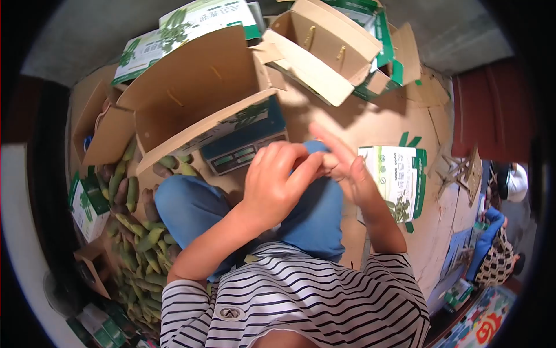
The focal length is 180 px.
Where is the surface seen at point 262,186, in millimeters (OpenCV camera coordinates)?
(-10, 10, 202)

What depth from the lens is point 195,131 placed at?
315 millimetres

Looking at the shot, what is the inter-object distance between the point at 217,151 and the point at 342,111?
0.567 metres

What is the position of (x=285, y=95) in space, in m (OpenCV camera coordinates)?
(0.062, -0.362, 0.720)

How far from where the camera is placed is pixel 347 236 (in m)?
0.854

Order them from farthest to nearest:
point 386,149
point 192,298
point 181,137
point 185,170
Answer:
1. point 185,170
2. point 386,149
3. point 181,137
4. point 192,298

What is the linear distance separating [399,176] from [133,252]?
55.70 inches

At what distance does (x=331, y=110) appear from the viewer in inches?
28.55

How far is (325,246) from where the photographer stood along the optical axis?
38.4 centimetres

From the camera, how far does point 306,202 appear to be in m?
0.324

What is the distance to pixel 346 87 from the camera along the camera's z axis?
475mm

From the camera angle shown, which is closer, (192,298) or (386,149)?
(192,298)

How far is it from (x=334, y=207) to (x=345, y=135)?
543mm

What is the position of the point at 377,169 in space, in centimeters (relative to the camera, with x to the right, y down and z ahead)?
(42.2, -3.7, 62.0)

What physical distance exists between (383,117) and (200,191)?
2.896 ft

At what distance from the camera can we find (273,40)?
17.66 inches

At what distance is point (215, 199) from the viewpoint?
0.416 metres

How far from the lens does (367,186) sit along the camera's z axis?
0.618ft

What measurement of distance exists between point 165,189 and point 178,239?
0.392 feet

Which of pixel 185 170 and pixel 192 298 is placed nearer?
pixel 192 298

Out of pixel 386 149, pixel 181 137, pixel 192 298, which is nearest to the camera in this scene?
pixel 192 298

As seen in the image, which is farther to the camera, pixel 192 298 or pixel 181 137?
pixel 181 137

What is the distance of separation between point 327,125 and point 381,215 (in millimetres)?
586
